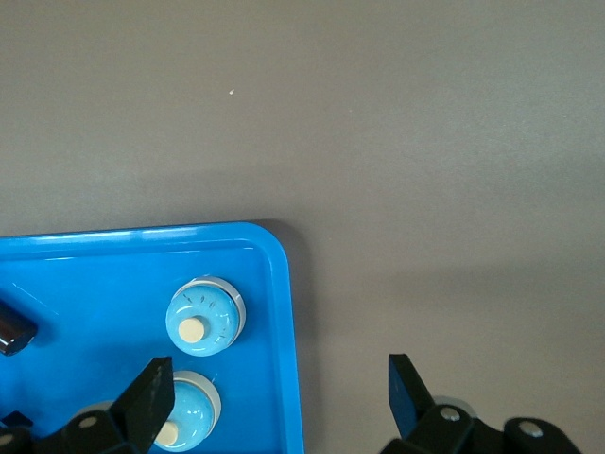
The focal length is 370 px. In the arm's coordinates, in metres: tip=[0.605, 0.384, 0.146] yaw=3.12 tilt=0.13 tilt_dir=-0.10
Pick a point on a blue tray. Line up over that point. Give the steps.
Blue tray: pixel (97, 290)
Where the gripper would land: (313, 281)
Error right in the picture: about -0.195 m
Error up in the picture: about -0.011 m
Picture right, in the arm's axes = (cos(yaw), sin(yaw)) = (cos(3.12), sin(3.12)) = (-1.000, 0.022)
Picture up, in the arm's axes = (-sin(yaw), cos(yaw)) = (-0.022, -1.000)
Move = error right * picture right + error up * picture up = -0.195 * (-1.000, 0.022) + (-0.011) * (-0.022, -1.000) = (0.195, 0.007) m
Target = tip + move = (0.605, 0.384) + (0.195, 0.007) = (0.800, 0.391) m
Distance to move = sqrt(0.195^2 + 0.007^2) = 0.195 m
Lined up before the move (within 0.02 m)? 0.195 >= 0.02, so no
